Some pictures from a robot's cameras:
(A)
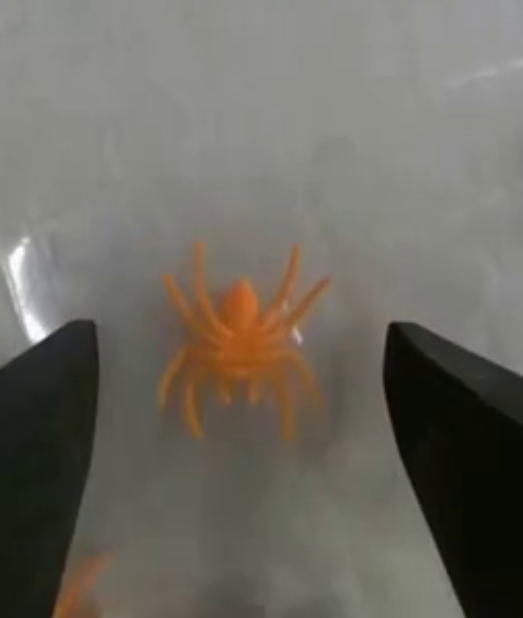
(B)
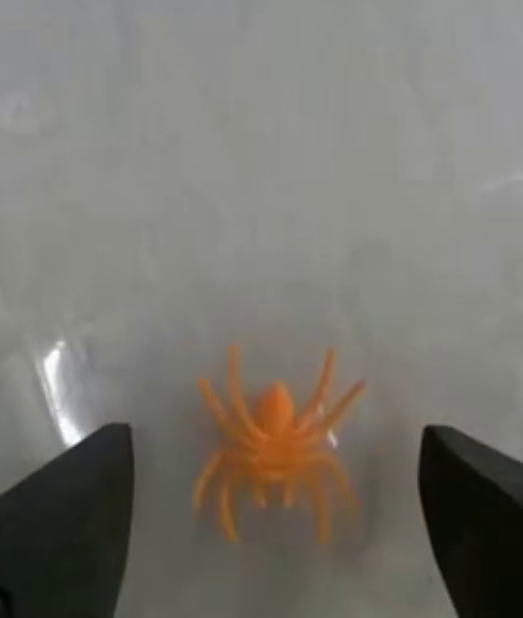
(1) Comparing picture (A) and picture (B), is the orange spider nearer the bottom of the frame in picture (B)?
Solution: yes
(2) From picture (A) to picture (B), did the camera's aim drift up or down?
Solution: up
